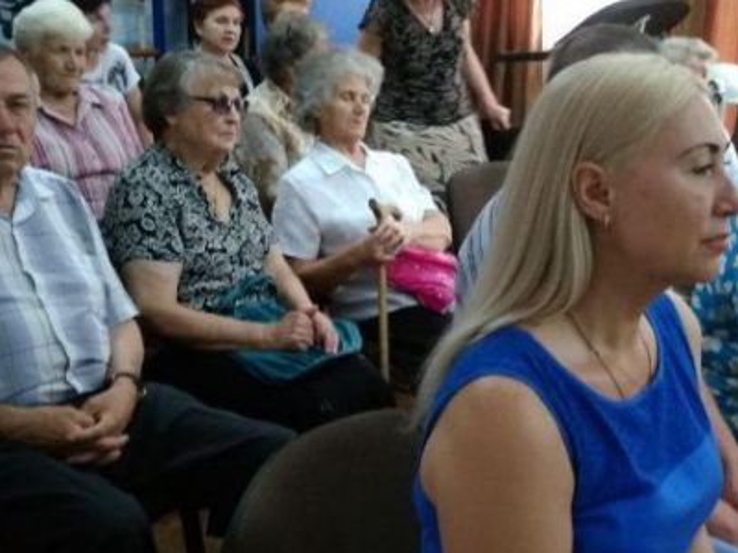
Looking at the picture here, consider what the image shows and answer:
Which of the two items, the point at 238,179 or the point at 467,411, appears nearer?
the point at 467,411

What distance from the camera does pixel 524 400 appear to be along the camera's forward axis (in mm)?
895

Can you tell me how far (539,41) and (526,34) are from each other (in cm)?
8

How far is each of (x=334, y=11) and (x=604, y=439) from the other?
462 cm

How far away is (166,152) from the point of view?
2281mm

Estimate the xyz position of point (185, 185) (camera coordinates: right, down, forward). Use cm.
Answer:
(-39, -19, 225)

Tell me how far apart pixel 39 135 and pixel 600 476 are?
2.24m

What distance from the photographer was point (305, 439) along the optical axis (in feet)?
3.95

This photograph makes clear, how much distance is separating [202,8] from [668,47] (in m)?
1.98

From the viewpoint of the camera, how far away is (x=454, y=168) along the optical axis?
12.1 ft

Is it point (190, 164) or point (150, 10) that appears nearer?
point (190, 164)

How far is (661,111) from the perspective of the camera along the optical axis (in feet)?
3.16

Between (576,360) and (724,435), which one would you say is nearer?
(576,360)

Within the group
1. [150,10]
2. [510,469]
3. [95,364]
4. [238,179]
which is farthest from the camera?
[150,10]

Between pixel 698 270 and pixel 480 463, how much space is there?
12.6 inches

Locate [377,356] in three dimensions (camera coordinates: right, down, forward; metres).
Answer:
(0.02, 0.20, 2.64)

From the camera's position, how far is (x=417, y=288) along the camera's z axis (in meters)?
2.62

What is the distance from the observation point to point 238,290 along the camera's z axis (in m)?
2.32

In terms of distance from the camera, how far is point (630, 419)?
97 cm

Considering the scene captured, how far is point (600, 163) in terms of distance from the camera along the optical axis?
3.19 ft

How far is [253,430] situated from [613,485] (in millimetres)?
1116

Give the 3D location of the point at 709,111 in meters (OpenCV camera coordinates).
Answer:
(0.34, -0.16, 1.00)

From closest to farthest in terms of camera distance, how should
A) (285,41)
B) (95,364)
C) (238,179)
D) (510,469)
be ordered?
(510,469)
(95,364)
(238,179)
(285,41)
